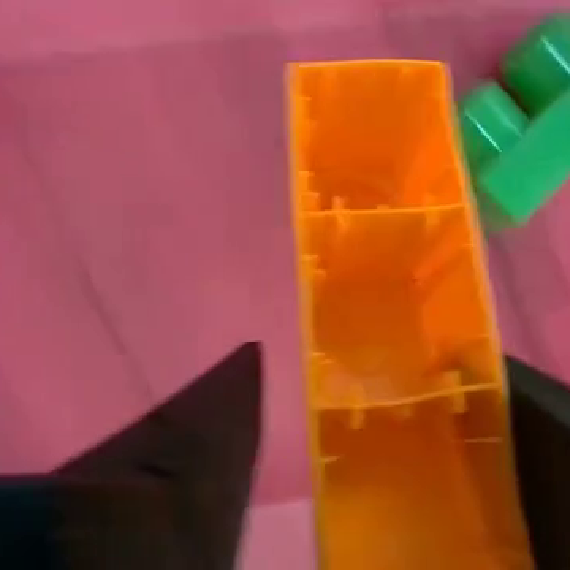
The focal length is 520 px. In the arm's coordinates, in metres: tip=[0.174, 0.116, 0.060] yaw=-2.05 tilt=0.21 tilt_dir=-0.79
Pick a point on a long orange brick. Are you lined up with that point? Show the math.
Long orange brick: at (388, 285)
Where the gripper would land: (370, 367)
Gap right in the picture ≈ 0.004 m
Gap up in the picture ≈ 0.017 m
Picture right, in the arm's axes = (cos(yaw), sin(yaw)) = (cos(-2.05), sin(-2.05)) = (-0.461, -0.887)
Picture up, in the arm's axes = (-sin(yaw), cos(yaw)) = (0.887, -0.461)
Move = gap right * picture right + gap up * picture up = 0.004 * (-0.461, -0.887) + 0.017 * (0.887, -0.461) = (0.013, -0.011) m
Target = tip + move = (0.174, 0.116) + (0.013, -0.011) = (0.187, 0.105) m
Length of the move = sqrt(0.013^2 + (-0.011)^2) = 0.017 m
Lined up (within 0.02 m)? 0.017 < 0.02, so yes
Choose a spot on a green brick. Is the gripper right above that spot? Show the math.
Green brick: at (562, 117)
Where the gripper would land: (370, 367)
Gap right in the picture ≈ 0.064 m
Gap up in the picture ≈ 0.059 m
Picture right, in the arm's axes = (cos(yaw), sin(yaw)) = (cos(-2.05), sin(-2.05)) = (-0.461, -0.887)
Picture up, in the arm's axes = (-sin(yaw), cos(yaw)) = (0.887, -0.461)
Move = gap right * picture right + gap up * picture up = 0.064 * (-0.461, -0.887) + 0.059 * (0.887, -0.461) = (0.023, -0.084) m
Target = tip + move = (0.174, 0.116) + (0.023, -0.084) = (0.197, 0.032) m
Length of the move = sqrt(0.023^2 + (-0.084)^2) = 0.087 m
Lined up (within 0.02 m)? 0.087 >= 0.02, so no
